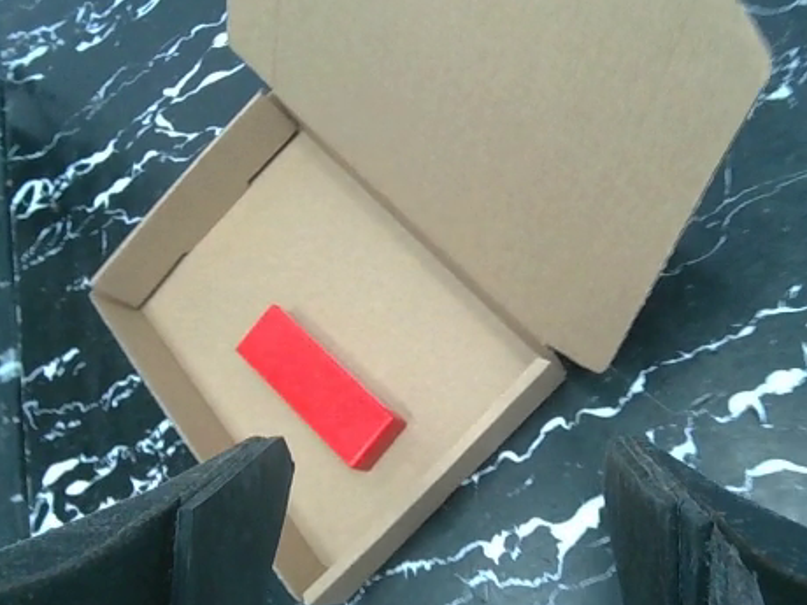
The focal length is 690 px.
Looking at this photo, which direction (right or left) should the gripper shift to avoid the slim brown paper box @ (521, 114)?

Left

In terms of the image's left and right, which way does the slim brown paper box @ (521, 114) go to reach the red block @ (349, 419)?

Left

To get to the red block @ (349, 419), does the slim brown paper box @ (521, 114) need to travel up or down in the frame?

Down

